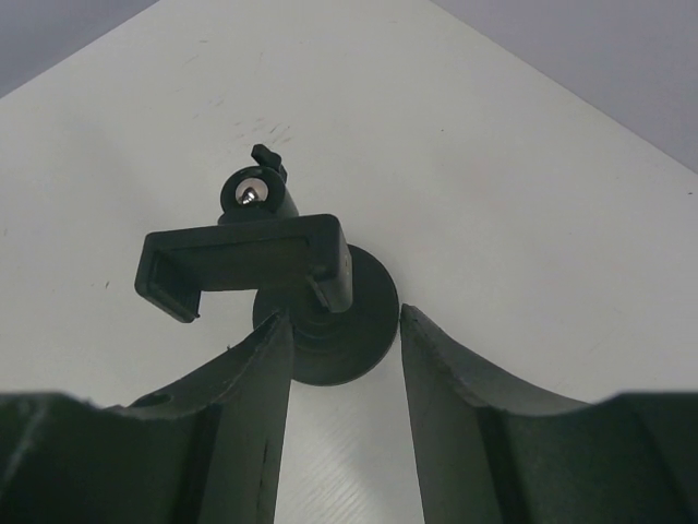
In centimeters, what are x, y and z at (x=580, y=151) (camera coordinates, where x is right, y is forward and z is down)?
(19.7, 36.0, -9.9)

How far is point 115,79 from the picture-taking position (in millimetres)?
460

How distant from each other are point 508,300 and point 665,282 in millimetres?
115

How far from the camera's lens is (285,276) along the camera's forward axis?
0.164m

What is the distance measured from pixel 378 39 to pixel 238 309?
12.18 inches

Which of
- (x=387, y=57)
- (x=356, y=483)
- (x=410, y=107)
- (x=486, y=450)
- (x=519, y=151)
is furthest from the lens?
(x=387, y=57)

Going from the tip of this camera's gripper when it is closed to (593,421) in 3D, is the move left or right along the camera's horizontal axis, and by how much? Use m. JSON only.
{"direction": "right", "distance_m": 0.024}

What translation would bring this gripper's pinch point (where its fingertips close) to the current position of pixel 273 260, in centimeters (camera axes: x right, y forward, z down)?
(-2.7, 0.5, -2.0)

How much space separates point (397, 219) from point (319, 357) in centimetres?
13.0

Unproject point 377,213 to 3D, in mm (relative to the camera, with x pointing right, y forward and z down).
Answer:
(23, 359, -46)

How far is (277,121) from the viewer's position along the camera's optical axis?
16.12 inches

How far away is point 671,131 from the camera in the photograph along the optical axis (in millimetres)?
336

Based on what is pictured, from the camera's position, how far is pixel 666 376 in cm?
28.7

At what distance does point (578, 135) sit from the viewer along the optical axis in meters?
0.366

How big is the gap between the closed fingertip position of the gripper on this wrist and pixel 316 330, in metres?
0.167

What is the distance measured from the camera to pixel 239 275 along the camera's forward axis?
0.163 metres

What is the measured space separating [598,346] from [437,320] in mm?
113

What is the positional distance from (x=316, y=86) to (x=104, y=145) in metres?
0.222

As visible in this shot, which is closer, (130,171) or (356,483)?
(356,483)

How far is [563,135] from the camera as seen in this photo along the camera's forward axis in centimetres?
36.8

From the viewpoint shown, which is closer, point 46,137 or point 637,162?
point 637,162

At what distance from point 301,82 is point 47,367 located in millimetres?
341

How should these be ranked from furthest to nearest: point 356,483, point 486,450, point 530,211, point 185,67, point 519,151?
1. point 185,67
2. point 519,151
3. point 530,211
4. point 356,483
5. point 486,450

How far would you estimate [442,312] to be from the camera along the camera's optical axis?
32.1cm

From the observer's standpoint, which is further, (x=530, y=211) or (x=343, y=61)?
(x=343, y=61)

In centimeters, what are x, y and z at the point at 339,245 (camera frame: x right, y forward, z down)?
(-0.4, 14.2, -0.8)

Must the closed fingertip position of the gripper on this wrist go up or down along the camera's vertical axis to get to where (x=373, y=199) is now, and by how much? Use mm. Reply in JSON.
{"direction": "up", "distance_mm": 76}
